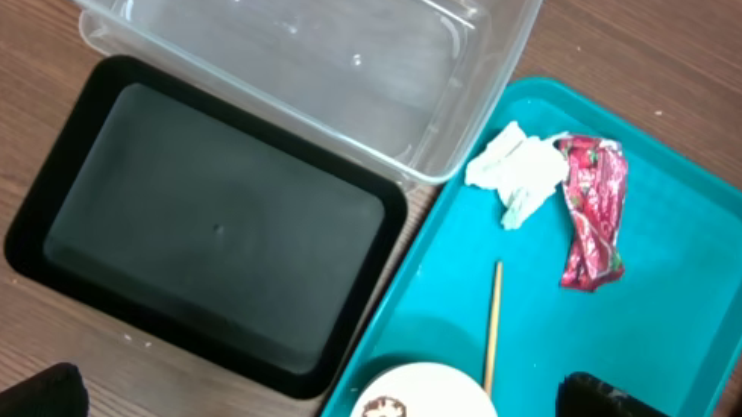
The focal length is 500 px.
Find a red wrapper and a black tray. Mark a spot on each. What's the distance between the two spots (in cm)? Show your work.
Red wrapper: at (597, 181), depth: about 42.1 cm
Black tray: at (202, 225), depth: about 41.3 cm
Difference in the image plane: about 33.8 cm
Depth difference = 42.1 - 41.3 = 0.8 cm
Straight-line distance = sqrt(difference in the image plane^2 + depth difference^2) = sqrt(33.8^2 + 0.8^2) = 33.8 cm
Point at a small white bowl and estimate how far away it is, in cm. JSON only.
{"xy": [451, 414], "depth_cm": 39.9}
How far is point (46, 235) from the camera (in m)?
0.400
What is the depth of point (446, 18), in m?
0.440
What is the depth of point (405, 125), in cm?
43.4
